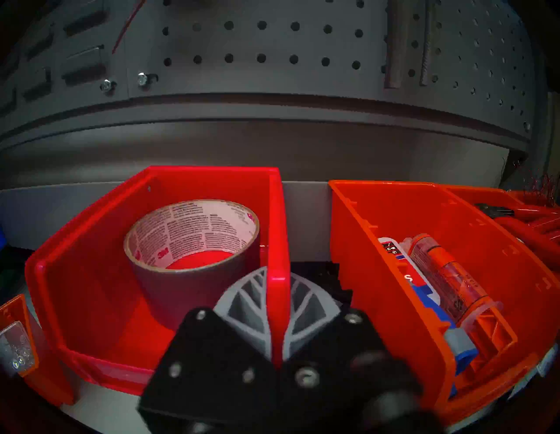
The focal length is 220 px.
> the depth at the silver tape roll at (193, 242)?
17.7 cm
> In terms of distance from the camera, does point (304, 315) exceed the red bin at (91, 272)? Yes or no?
No
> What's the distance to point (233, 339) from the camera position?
5.8 cm
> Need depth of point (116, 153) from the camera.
29.3 cm
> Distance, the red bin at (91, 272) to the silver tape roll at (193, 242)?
8.4 cm
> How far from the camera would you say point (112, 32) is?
13.2 cm
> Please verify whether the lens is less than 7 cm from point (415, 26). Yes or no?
No
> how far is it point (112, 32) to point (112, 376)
24.3 cm
